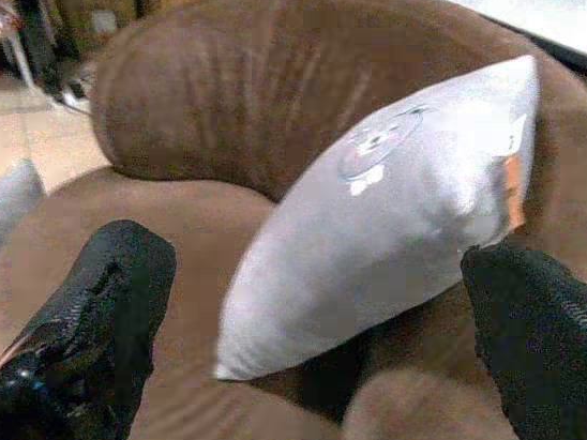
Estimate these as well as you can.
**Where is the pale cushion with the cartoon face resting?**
On the brown sofa

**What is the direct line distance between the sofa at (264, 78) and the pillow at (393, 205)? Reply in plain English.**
Somewhere around 0.51 metres.

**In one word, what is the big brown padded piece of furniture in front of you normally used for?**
Sitting

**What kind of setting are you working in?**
You are indoors, in a room with a light tiled floor.

